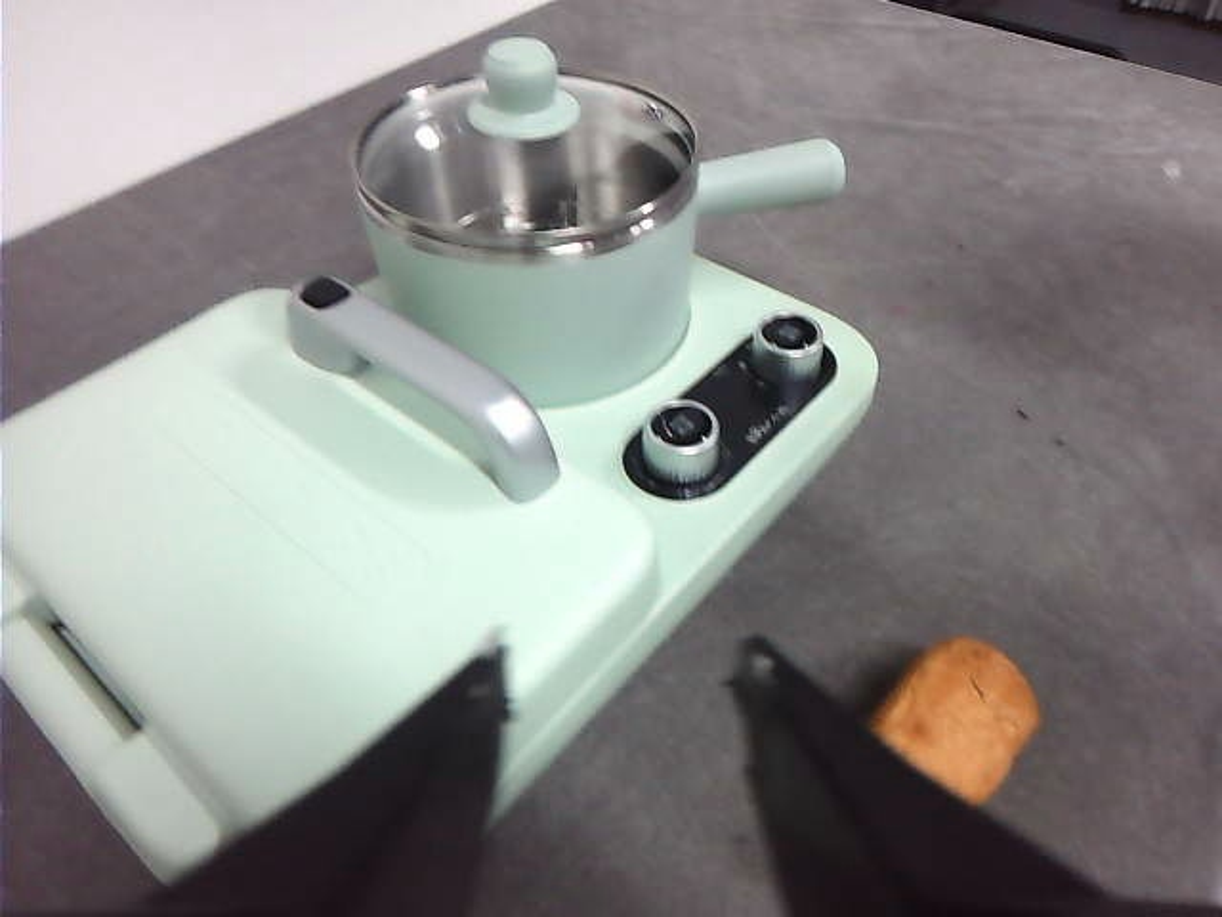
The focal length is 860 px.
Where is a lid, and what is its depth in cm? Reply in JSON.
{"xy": [524, 161], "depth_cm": 38.2}
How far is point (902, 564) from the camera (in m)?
0.414
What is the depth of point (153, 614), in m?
0.301
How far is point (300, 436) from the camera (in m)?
0.362
